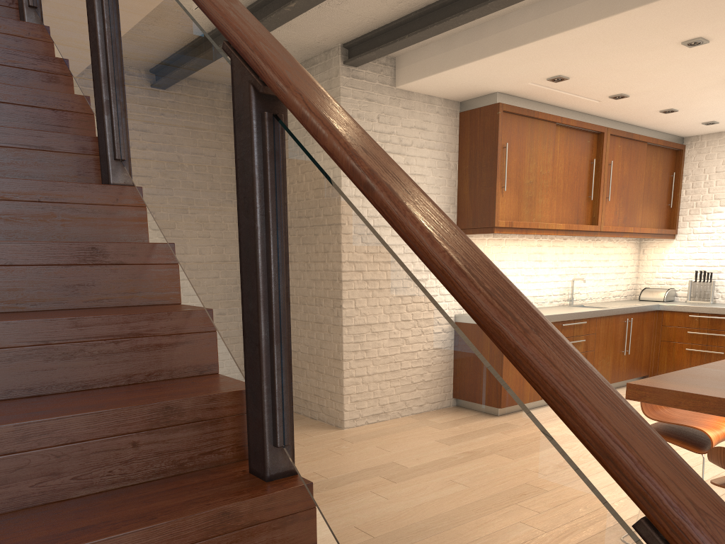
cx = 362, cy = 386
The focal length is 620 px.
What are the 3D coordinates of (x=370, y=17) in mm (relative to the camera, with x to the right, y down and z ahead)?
(55, -2502, 4179)

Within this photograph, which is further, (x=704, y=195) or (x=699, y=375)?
(x=704, y=195)

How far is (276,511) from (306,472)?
0.12 m

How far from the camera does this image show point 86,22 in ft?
7.09

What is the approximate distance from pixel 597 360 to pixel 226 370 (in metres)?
3.84

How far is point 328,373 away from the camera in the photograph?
1267 mm

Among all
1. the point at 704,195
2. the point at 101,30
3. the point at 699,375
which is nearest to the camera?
the point at 101,30

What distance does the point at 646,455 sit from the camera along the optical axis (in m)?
0.74

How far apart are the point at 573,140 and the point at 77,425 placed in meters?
5.92

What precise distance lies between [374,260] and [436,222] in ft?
0.53

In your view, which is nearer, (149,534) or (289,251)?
(149,534)

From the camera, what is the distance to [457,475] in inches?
39.8

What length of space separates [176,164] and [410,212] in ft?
3.34

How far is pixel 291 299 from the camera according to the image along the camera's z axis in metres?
1.34

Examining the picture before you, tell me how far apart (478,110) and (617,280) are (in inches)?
129

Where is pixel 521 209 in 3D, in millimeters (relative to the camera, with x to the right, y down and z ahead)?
(1448, -1619, 5622)

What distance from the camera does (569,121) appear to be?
581 cm

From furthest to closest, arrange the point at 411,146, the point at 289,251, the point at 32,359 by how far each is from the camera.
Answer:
the point at 411,146, the point at 32,359, the point at 289,251

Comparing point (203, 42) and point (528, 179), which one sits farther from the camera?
point (528, 179)

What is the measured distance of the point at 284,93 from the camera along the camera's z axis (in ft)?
3.86

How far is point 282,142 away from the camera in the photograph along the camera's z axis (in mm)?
1287

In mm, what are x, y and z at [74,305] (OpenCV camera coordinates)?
(-827, -234, 1774)

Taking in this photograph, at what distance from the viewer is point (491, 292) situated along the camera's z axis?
2.89ft
